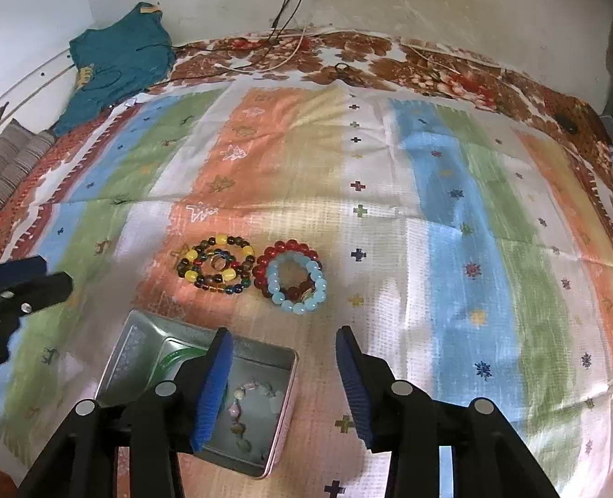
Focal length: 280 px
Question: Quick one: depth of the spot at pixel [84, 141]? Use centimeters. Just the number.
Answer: 50.7

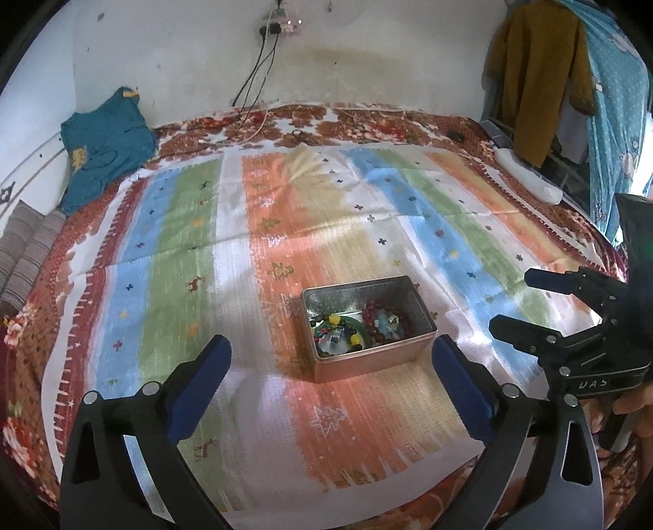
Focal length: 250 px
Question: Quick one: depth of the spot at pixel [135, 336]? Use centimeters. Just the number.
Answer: 26.3

